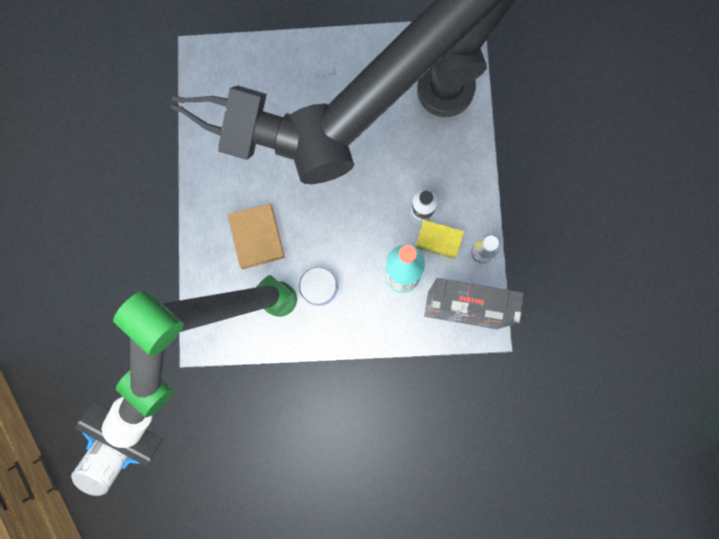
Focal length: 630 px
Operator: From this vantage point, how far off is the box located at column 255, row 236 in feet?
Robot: The box located at column 255, row 236 sits about 4.6 ft away.
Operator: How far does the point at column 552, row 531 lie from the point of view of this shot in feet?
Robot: The point at column 552, row 531 sits about 6.5 ft away.
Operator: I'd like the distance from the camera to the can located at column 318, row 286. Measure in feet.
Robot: Depth: 4.5 ft.
